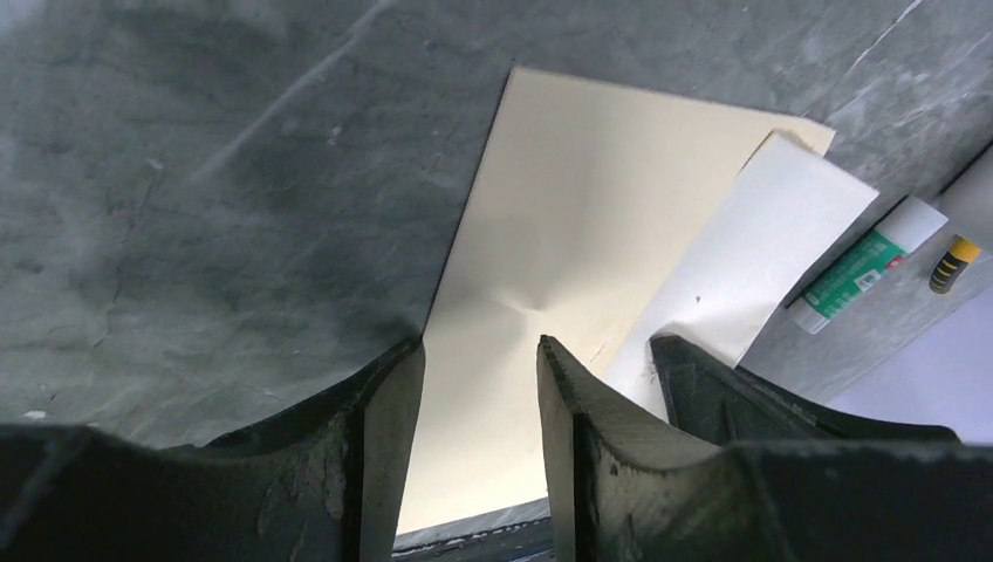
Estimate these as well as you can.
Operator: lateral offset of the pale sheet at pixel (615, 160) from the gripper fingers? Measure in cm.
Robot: 3.7 cm right.
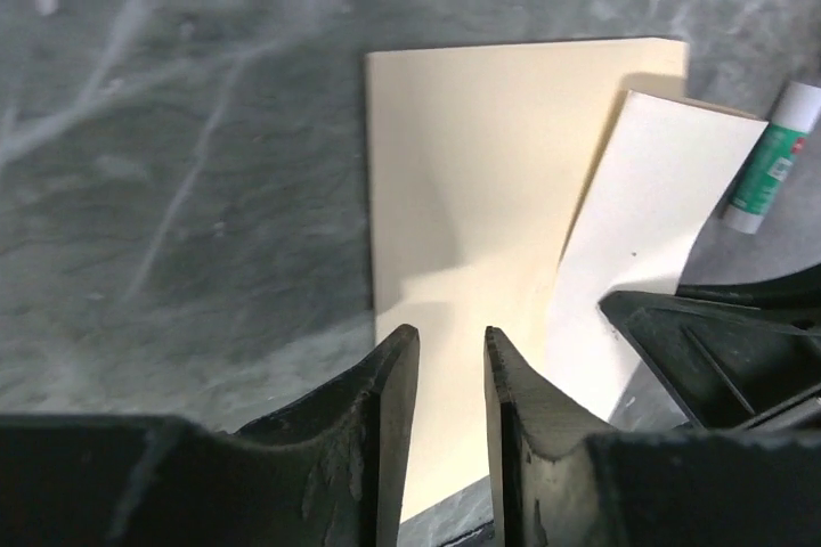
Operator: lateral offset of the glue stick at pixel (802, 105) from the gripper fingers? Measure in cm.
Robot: 17.3 cm right.
